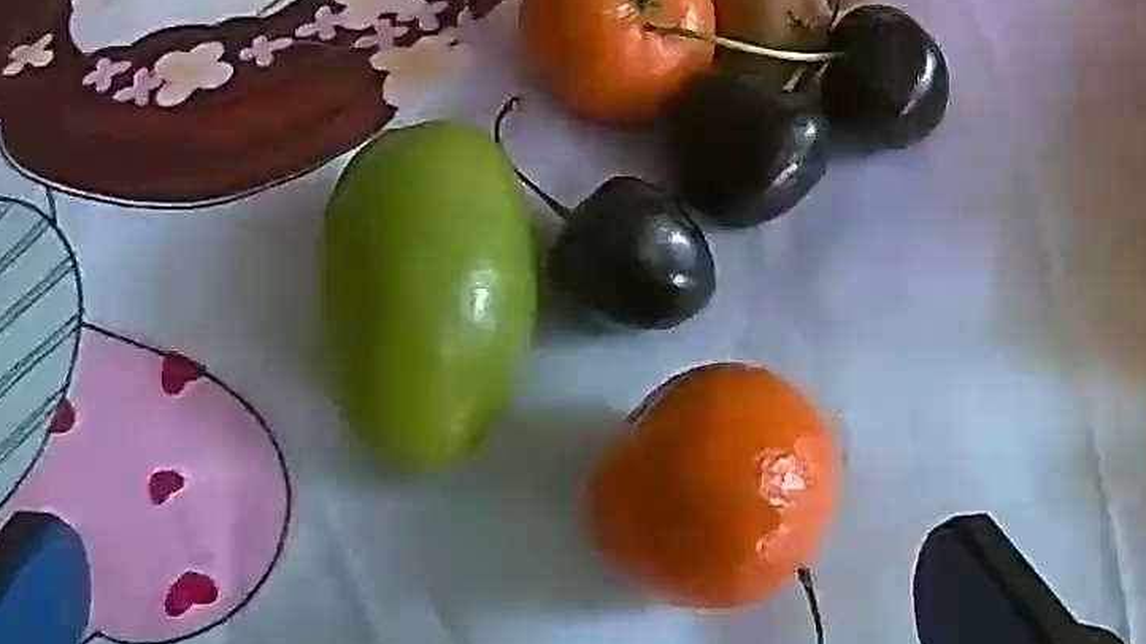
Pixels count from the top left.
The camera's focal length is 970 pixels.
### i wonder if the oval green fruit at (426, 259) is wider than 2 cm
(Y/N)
Y

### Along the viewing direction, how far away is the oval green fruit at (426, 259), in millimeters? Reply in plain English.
The oval green fruit at (426, 259) is at a depth of 143 mm.

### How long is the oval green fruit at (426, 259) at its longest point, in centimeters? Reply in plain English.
The real-world length of the oval green fruit at (426, 259) comes to approximately 5.4 cm.

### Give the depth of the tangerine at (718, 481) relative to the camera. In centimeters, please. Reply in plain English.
The tangerine at (718, 481) has a depth from the camera of 12.7 cm.

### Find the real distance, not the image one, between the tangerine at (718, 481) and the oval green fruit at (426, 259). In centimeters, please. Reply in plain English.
The real-world distance between the tangerine at (718, 481) and the oval green fruit at (426, 259) is approximately 5.3 cm.

